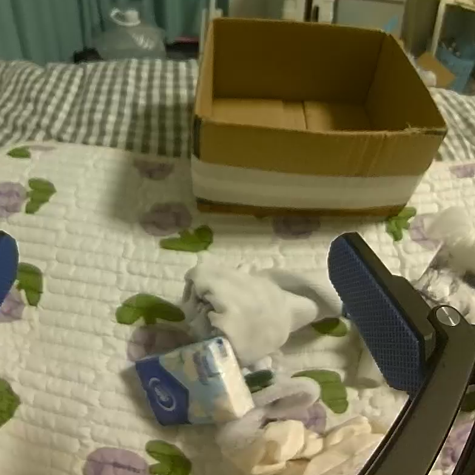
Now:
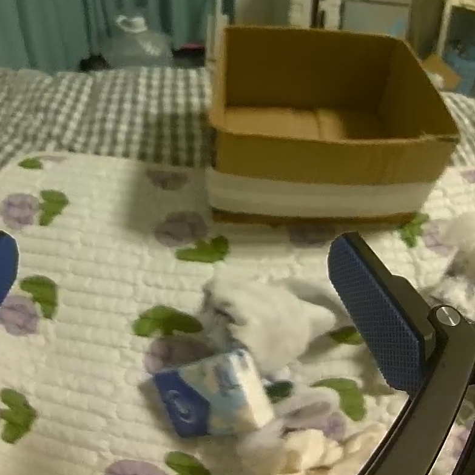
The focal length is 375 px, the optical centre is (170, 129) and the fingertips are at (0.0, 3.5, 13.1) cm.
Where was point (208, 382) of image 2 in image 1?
[187, 370]
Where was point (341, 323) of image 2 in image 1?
[323, 314]
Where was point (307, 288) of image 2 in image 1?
[290, 279]
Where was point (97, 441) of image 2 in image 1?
[79, 429]
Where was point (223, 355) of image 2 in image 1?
[203, 343]
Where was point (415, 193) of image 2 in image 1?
[402, 186]
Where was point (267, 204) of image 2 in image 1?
[252, 195]
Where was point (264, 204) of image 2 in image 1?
[249, 194]
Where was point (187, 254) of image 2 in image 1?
[171, 243]
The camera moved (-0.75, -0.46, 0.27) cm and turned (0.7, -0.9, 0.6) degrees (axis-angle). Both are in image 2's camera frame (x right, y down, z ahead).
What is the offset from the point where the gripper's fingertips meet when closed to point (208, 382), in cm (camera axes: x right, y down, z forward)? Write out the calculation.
Same point in image 1: (187, 370)
Lens distortion: too large to triangulate
Estimated depth ≈ 18.2 cm
Right of the camera ≈ 2.2 cm
Down from the camera ≈ 14.8 cm
Offset = (right, down, depth) - fingertips = (2.2, 14.8, 18.2) - (0.0, 3.5, 13.1) = (2.2, 11.3, 5.1) cm
Between the fingers? no
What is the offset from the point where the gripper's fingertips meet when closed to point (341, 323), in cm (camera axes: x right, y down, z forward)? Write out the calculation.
Same point in image 1: (323, 314)
Lens distortion: too large to triangulate
Estimated depth ≈ 21.7 cm
Right of the camera ≈ 12.0 cm
Down from the camera ≈ 13.6 cm
Offset = (right, down, depth) - fingertips = (12.0, 13.6, 21.7) - (0.0, 3.5, 13.1) = (12.0, 10.1, 8.6) cm
Between the fingers? no
